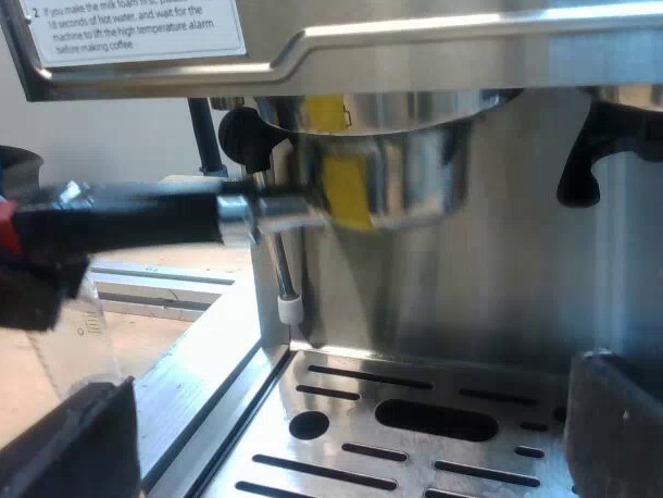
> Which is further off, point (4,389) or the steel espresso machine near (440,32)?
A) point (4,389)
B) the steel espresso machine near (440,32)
A)
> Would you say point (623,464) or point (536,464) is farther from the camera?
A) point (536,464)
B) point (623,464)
A)
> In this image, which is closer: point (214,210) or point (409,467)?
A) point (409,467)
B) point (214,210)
B)
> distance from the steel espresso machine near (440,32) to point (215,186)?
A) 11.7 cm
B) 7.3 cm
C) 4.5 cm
A)
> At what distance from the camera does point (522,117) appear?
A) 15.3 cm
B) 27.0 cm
B)
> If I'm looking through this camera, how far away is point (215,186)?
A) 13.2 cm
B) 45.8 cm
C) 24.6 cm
C)
